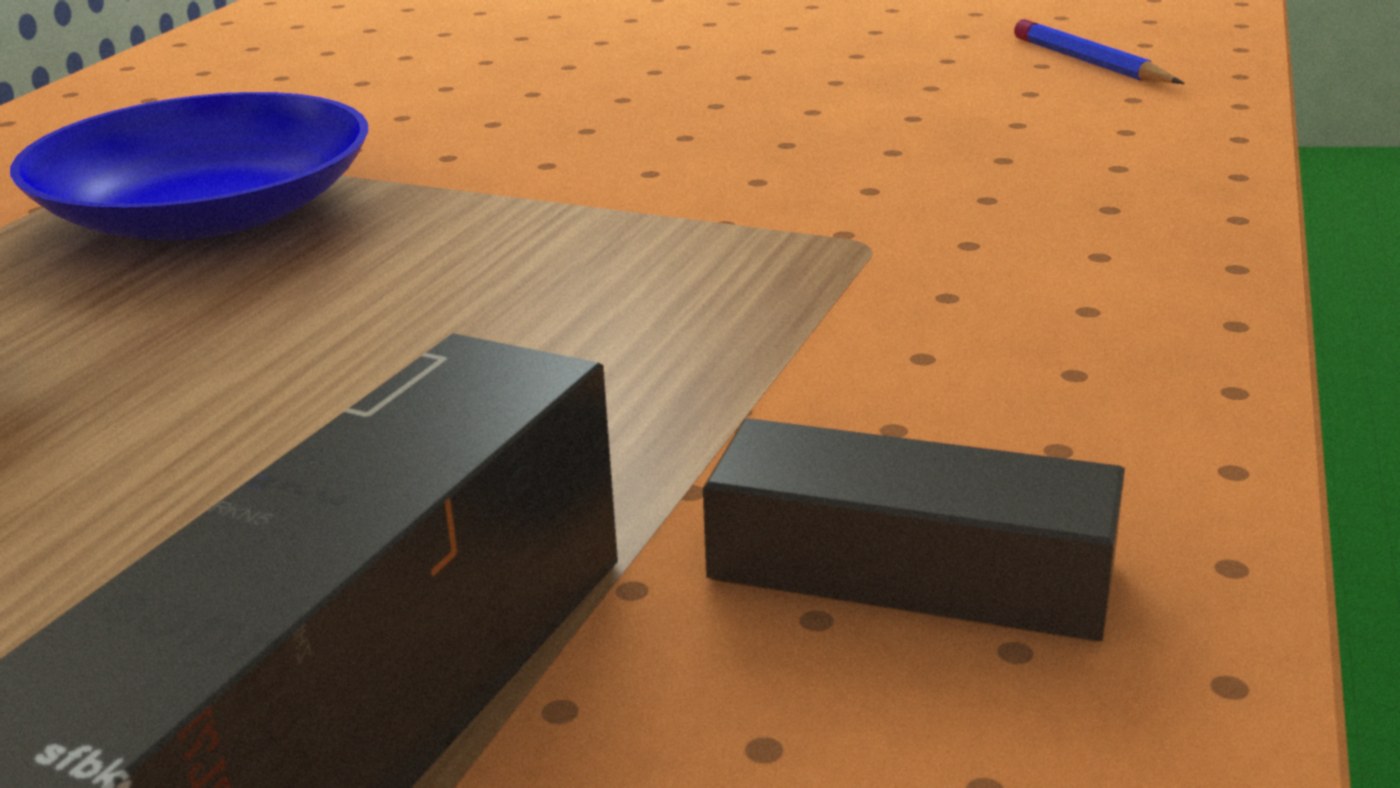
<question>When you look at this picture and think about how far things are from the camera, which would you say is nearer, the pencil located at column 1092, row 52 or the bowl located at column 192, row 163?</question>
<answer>Pretty sure it's the bowl.</answer>
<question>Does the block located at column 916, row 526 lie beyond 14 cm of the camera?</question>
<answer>Yes.</answer>
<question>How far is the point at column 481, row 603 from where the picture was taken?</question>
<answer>28.4 cm, roughly.</answer>
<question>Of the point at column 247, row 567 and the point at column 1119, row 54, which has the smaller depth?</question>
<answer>Looks like the point at column 247, row 567.</answer>
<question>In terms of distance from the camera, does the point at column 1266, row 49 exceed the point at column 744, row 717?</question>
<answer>Yes.</answer>
